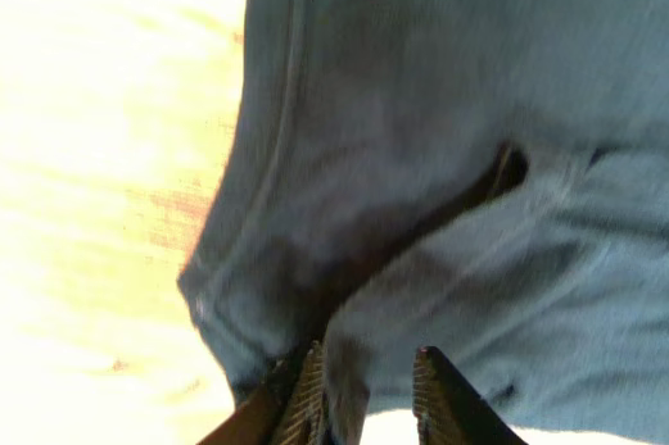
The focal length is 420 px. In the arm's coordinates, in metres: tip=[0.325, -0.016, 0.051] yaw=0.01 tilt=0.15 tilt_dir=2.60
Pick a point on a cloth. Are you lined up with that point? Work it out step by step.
Cloth: pixel (588, 289)
Spot straight below the gripper: (390, 250)
Error right in the image ~ 0.069 m
Error up in the image ~ -0.010 m
Image right, in the arm's axes = (cos(yaw), sin(yaw)) = (cos(0.01), sin(0.01)) = (1.000, 0.010)
Image up, in the arm's axes = (-sin(yaw), cos(yaw)) = (-0.010, 1.000)
Move = error right * image right + error up * image up = 0.069 * (1.000, 0.010) + (-0.010) * (-0.010, 1.000) = (0.069, -0.009) m
Goal = tip + move = (0.325, -0.016) + (0.069, -0.009) = (0.394, -0.025) m
Length of the move = sqrt(0.069**2 + (-0.009)**2) = 0.070 m
Lined up (within 0.02 m)? 0.070 >= 0.02, so no
